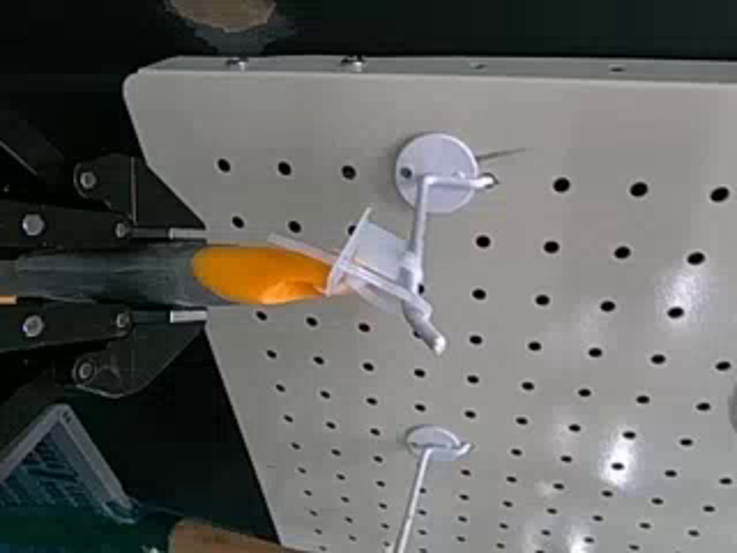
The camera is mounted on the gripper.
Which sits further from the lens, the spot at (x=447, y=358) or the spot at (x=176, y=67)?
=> The spot at (x=447, y=358)
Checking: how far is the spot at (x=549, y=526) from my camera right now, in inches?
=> ~13.1 inches
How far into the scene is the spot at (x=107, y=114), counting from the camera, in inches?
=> ~9.5 inches
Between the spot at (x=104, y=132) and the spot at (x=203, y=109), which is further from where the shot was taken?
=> The spot at (x=104, y=132)
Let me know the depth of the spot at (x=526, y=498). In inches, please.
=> ~12.6 inches
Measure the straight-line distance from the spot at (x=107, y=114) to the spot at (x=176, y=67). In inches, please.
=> ~2.1 inches
